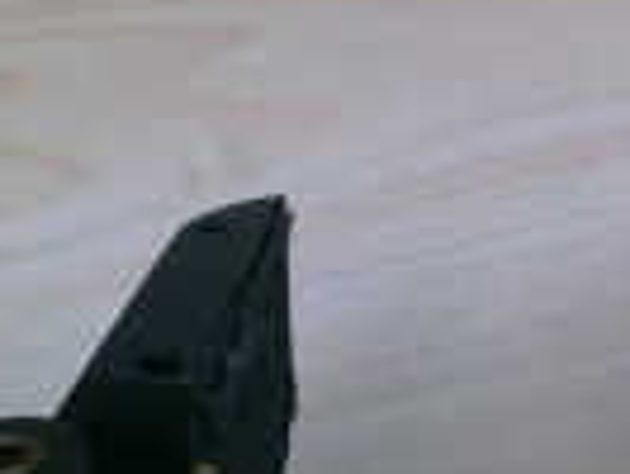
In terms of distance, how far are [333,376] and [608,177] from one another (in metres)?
0.06

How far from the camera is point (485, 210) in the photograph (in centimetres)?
16.8

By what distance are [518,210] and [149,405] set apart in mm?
104

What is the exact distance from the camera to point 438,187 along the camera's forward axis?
171mm

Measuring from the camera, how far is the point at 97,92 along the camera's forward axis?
0.18 m

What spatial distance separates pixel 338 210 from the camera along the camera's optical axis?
17.0 cm

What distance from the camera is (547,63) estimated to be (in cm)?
18.1

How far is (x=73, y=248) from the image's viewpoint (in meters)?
0.17

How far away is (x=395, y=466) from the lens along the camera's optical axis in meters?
0.15

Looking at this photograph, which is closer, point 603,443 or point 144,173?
point 603,443

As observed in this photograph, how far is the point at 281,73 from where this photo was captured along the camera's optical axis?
184 millimetres

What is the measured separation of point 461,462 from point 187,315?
7.7cm

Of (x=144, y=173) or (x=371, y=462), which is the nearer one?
(x=371, y=462)

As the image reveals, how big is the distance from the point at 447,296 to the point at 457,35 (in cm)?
5.2

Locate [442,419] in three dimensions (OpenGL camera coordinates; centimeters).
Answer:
(1.9, -2.7, -15.2)

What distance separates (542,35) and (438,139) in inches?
1.17

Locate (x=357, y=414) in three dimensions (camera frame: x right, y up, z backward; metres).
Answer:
(0.007, -0.026, -0.154)

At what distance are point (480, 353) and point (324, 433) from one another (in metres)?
0.03

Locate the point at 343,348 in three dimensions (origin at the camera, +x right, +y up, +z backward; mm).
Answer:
(5, -17, -159)

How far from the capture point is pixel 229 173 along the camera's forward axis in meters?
0.17

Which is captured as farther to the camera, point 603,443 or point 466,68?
point 466,68
